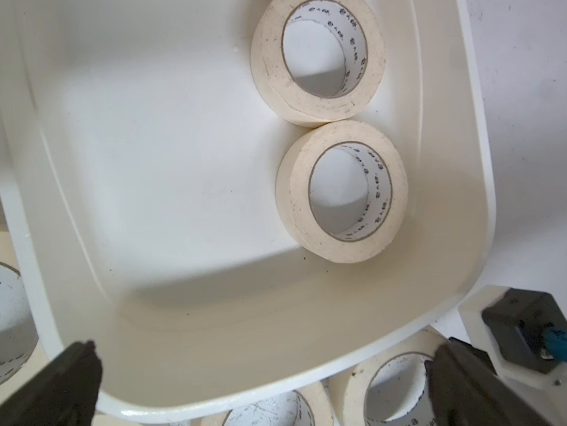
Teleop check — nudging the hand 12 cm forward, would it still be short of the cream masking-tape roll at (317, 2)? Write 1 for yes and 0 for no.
1
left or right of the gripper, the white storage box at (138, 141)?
Left.
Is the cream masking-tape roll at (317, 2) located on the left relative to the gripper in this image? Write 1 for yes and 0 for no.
0
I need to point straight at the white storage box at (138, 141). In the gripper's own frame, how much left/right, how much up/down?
Left by 10.4 cm, down by 2.4 cm.
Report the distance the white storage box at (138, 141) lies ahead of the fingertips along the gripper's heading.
19.9 cm.
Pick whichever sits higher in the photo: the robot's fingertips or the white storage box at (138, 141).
The white storage box at (138, 141).
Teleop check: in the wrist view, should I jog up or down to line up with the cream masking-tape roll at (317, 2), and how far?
Up by 6.9 cm.
